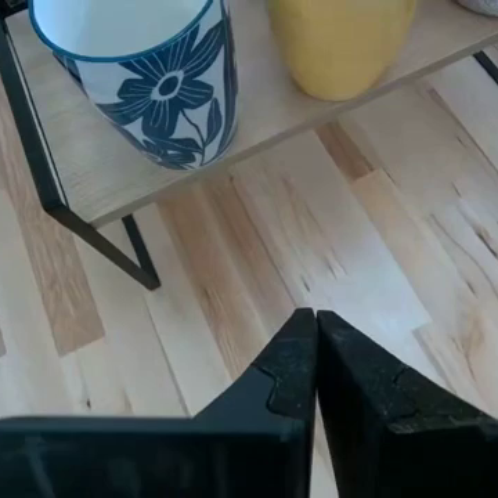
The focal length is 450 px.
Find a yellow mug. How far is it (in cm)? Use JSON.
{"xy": [345, 33], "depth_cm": 23.1}
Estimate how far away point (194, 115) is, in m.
0.224
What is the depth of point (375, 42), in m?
0.241
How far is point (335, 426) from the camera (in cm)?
8.3
